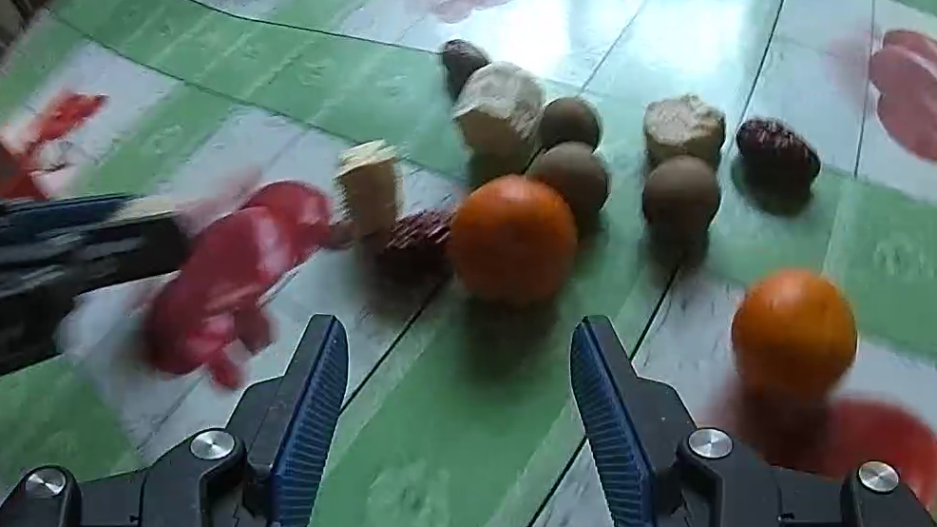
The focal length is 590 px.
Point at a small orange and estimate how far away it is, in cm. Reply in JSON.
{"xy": [795, 325], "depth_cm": 11.6}
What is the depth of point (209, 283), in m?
0.20
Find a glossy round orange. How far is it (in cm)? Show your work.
Position in the image: (510, 231)
Edges: (450, 227), (575, 252)
Apparent span = √((575 − 450)² + (252 − 227)²) = 127 px
Physical span ≈ 3.4 cm
Depth = focal length × physical span / apparent span = 590 × 3.4 / 127 = 15.8 cm
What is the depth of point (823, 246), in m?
0.15
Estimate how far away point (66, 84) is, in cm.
33.5
